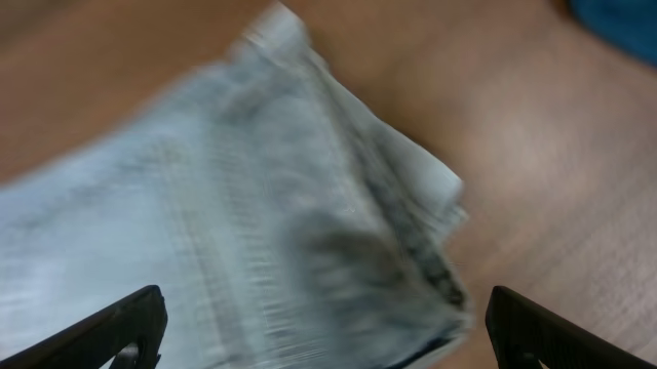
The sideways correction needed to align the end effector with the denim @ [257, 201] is 2 in left.
